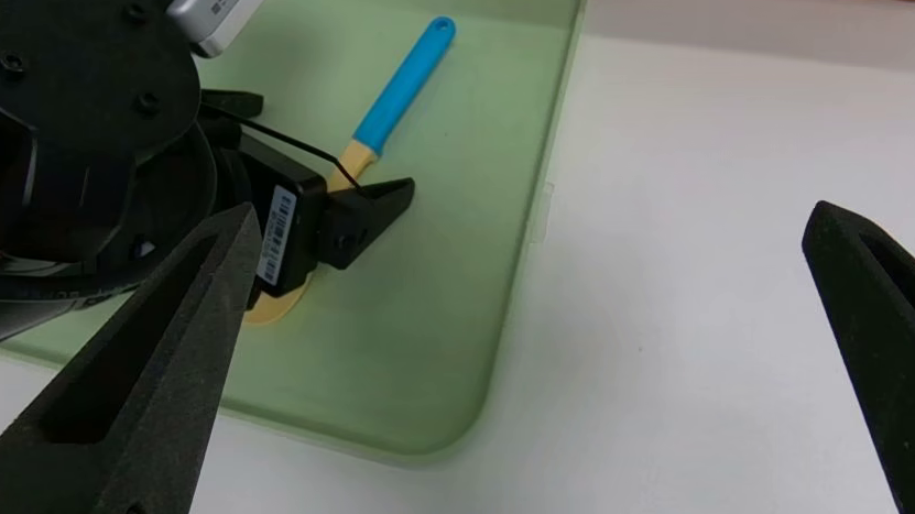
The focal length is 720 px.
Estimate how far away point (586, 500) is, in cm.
29.1
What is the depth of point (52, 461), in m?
0.07
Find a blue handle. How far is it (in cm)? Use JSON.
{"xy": [411, 77], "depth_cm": 34.9}
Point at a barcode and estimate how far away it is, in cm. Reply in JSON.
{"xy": [283, 200], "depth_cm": 26.7}
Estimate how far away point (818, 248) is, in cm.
11.1
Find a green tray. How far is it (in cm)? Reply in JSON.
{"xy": [367, 371], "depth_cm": 32.1}
